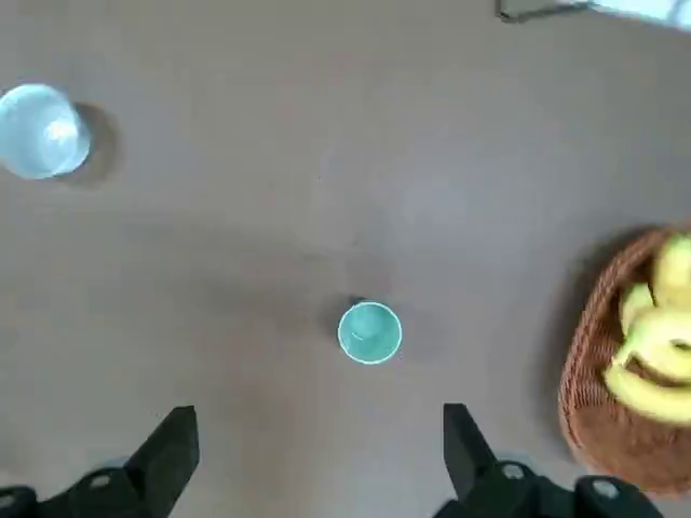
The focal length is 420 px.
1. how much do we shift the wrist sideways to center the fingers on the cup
Right: 3.7 centimeters
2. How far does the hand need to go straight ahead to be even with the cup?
41.9 centimeters
